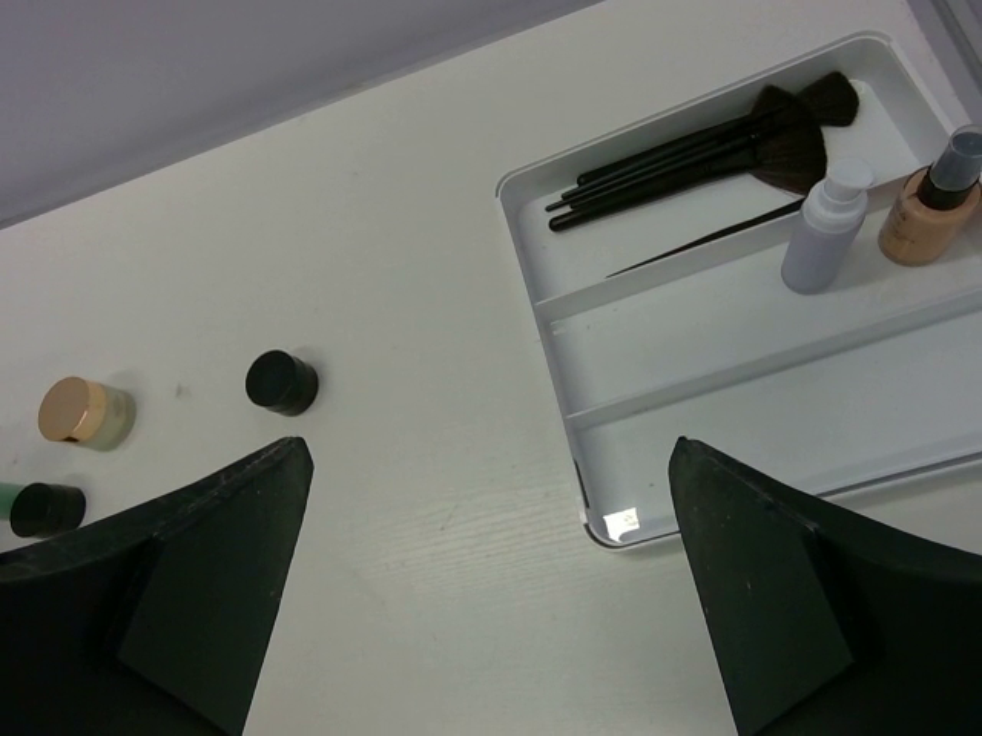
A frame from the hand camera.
Input: keeping the gripper still, which horizontal direction in the frame should the white compartmented plastic tray near (837, 390) go to line up with it?
Output: Left
Input: In this photo, would you say the white compartmented plastic tray near (837, 390) is down or up from the tan bottle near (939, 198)?
Output: Down
Input: To line up with the gripper, should the tan bottle travel right or left across the picture?
Output: Left
